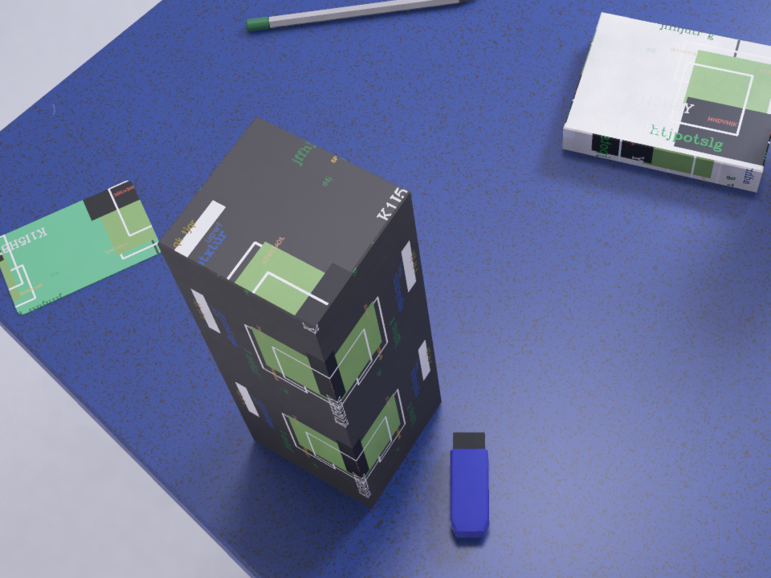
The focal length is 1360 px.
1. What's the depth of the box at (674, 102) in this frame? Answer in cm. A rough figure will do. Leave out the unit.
74
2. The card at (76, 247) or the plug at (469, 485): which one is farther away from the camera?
card
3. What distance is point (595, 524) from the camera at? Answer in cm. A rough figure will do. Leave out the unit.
66
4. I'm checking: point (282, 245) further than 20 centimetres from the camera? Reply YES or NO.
YES
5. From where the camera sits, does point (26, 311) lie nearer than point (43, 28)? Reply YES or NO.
YES
